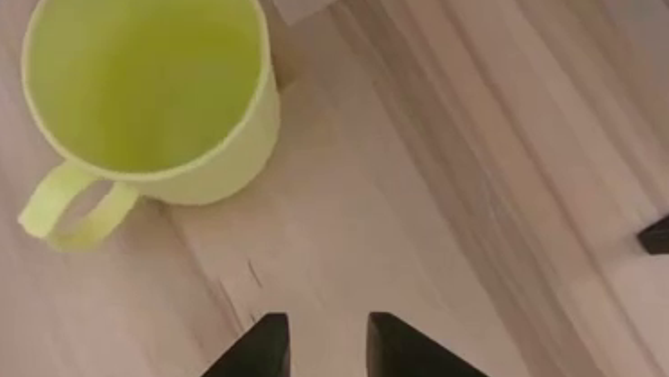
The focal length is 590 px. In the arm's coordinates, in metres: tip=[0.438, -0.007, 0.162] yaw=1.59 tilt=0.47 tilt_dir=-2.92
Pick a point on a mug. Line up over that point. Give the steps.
Mug: at (150, 69)
Going straight down, the gripper lands at: (338, 310)
Offset right in the picture: about -0.089 m
Offset up in the picture: about 0.115 m
Picture right, in the arm's axes = (cos(yaw), sin(yaw)) = (cos(1.59), sin(1.59)) = (-0.019, 1.000)
Picture up, in the arm's axes = (-sin(yaw), cos(yaw)) = (-1.000, -0.019)
Move = offset right * picture right + offset up * picture up = -0.089 * (-0.019, 1.000) + 0.115 * (-1.000, -0.019) = (-0.113, -0.091) m
New position = tip + move = (0.438, -0.007) + (-0.113, -0.091) = (0.325, -0.098) m
Length of the move = sqrt((-0.113)^2 + (-0.091)^2) = 0.145 m
Already lined up (within 0.02 m)? 0.145 >= 0.02, so no
